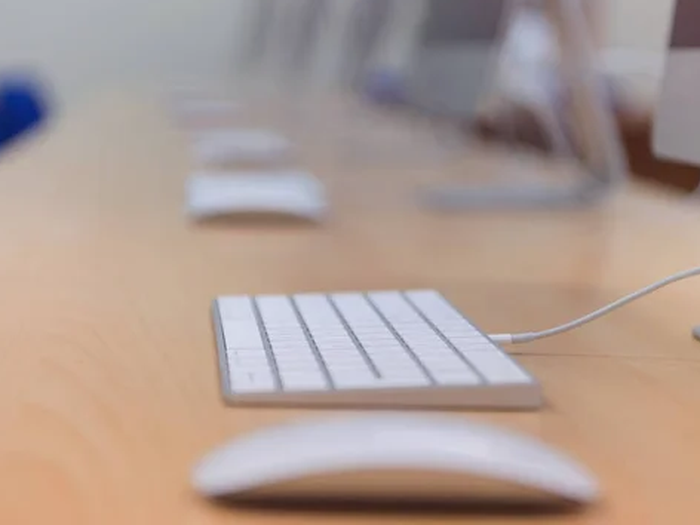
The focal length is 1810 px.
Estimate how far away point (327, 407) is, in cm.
62.3
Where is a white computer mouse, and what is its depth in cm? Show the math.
Pixel: (392, 464)
Opposite edges: (202, 461), (593, 479)
Apparent size = sqrt((593 - 202)^2 + (479 - 461)^2) = 391 px
Physical size ≈ 11.6 cm
Distance = focal length * physical size / apparent size = 1810 * 11.6 / 391 = 53.7 cm
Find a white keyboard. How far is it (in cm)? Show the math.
Pixel: (362, 353)
Opposite edges: (217, 338), (537, 383)
Apparent size = sqrt((537 - 217)^2 + (383 - 338)^2) = 323 px
Physical size ≈ 11.9 cm
Distance = focal length * physical size / apparent size = 1810 * 11.9 / 323 = 66.7 cm
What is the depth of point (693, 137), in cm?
83.2
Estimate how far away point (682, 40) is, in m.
0.850
